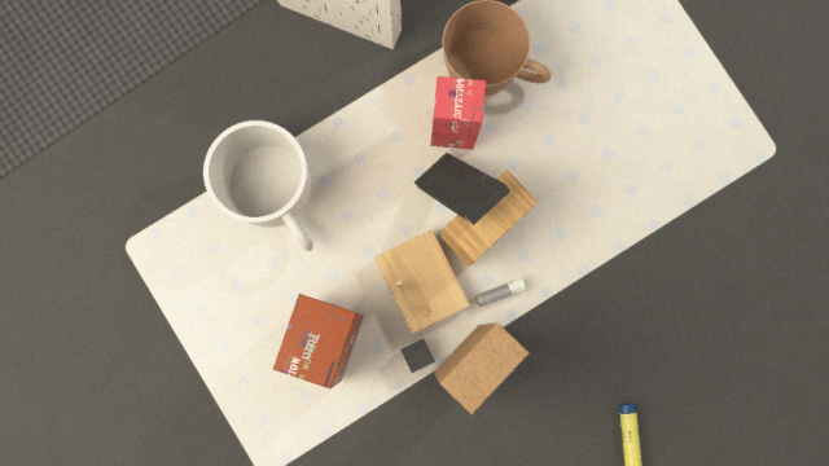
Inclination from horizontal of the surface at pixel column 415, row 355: 0°
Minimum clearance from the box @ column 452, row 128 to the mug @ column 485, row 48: 1.1 centimetres
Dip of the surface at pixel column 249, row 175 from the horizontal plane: 0°
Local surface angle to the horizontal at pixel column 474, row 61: 0°
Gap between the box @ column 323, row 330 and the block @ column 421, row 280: 3.5 centimetres
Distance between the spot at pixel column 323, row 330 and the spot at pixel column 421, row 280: 15.2 centimetres
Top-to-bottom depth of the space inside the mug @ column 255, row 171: 8.0 centimetres
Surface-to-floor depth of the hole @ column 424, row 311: 0.5 centimetres
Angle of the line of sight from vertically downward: 6°
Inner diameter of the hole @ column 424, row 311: 1.3 centimetres
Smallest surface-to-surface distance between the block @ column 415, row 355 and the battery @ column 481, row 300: 6.4 centimetres
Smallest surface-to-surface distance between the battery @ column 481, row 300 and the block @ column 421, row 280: 0.8 centimetres
